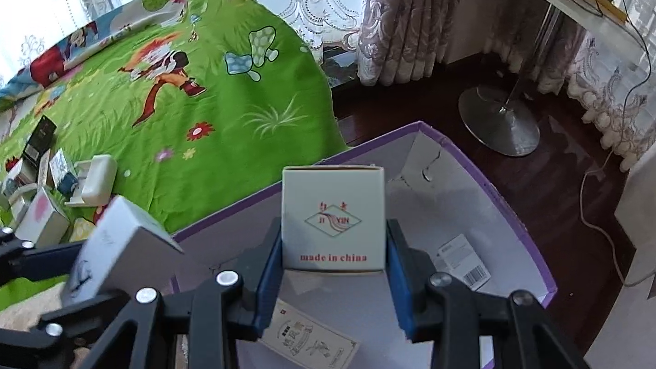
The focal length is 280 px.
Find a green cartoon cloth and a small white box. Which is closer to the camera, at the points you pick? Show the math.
Green cartoon cloth: pixel (202, 103), depth ≈ 33.4 cm
Small white box: pixel (332, 223), depth ≈ 10.5 cm
Compare the depths: 10.5 < 33.4
Closer: small white box
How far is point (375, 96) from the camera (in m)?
1.186
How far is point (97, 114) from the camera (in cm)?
33.2
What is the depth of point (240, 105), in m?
0.318
